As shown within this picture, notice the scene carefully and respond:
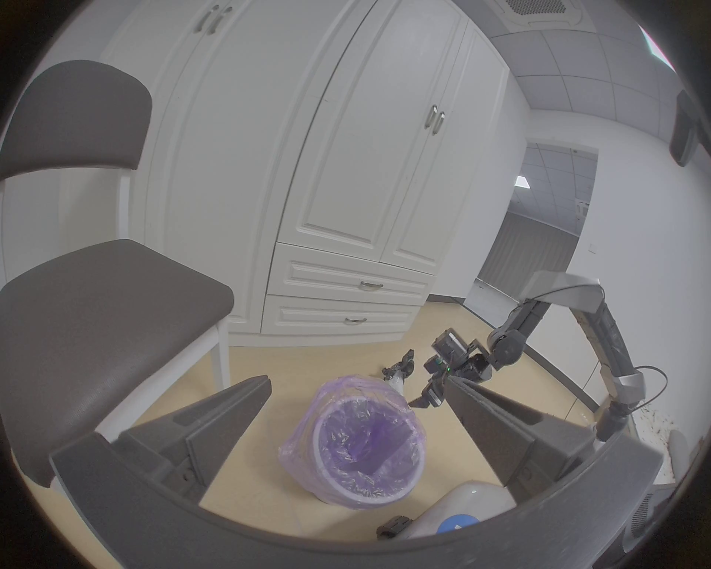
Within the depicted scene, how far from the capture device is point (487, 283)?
16.984 feet

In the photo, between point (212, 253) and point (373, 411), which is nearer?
point (373, 411)

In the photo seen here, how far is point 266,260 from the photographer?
56.7 cm

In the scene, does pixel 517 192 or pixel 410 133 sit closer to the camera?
pixel 410 133

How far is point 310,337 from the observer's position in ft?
2.64

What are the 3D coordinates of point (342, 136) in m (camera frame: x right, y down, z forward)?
(-0.037, -0.437, 0.477)

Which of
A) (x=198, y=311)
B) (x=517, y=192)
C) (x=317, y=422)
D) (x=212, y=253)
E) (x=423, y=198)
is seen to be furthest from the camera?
(x=517, y=192)

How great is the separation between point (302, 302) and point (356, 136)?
587 millimetres

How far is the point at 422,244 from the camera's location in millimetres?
819

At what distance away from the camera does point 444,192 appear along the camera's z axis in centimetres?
73.3

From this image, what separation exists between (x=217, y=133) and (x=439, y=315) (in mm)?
1952

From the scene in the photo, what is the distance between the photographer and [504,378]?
1.07 meters

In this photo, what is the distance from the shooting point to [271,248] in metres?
0.56

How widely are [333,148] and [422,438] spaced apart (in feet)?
2.55

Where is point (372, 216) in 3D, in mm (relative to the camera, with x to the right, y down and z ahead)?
(61, -243, 653)

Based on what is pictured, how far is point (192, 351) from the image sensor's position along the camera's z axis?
0.21m

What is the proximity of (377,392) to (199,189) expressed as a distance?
2.270 ft

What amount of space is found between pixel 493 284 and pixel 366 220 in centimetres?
612.5

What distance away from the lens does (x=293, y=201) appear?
1.702 feet

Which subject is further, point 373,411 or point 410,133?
point 410,133

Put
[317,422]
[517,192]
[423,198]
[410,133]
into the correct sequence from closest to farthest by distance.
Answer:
[317,422] < [410,133] < [423,198] < [517,192]

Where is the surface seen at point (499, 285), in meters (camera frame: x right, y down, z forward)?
(4.406, 0.001, 5.000)

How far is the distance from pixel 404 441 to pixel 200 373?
65.0 centimetres
